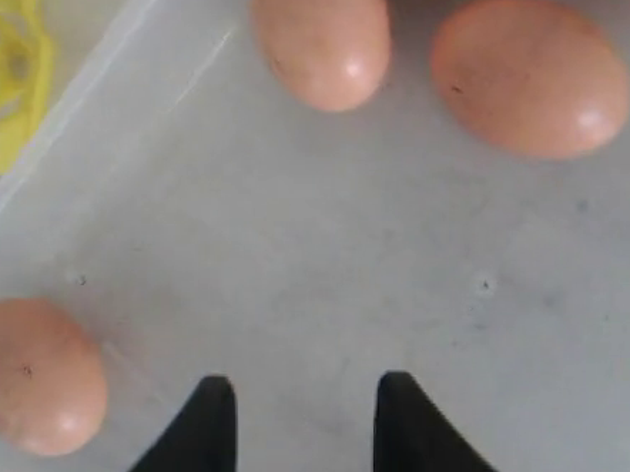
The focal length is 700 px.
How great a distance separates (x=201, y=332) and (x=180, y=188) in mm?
53

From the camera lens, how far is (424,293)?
9.65 inches

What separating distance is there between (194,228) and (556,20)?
138 mm

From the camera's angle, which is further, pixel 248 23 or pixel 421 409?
pixel 248 23

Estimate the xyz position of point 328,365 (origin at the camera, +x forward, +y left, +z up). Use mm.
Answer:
(252, -5, -47)

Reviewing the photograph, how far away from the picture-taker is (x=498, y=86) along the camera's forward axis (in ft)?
0.66

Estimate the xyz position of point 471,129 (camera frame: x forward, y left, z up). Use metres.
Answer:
(0.206, -0.046, 0.031)

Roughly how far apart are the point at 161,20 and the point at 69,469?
0.17 metres

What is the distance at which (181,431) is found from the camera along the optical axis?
9.5 centimetres

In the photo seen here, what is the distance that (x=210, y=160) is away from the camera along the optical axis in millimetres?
253

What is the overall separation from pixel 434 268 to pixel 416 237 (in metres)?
0.01

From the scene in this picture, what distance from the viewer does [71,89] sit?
0.843ft

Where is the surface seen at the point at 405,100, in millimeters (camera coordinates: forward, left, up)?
(240, -31, 46)

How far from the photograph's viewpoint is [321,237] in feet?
0.82

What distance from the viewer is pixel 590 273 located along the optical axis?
23.6 centimetres

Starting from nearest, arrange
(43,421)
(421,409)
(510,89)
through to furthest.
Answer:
(421,409) < (510,89) < (43,421)

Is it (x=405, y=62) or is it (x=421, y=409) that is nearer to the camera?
(x=421, y=409)

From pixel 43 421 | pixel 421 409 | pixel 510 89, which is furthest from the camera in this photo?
pixel 43 421

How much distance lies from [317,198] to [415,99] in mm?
48

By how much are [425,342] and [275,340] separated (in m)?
0.05

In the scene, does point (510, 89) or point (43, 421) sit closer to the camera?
point (510, 89)

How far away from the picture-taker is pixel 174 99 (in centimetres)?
25.2

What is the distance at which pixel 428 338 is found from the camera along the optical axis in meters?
0.25
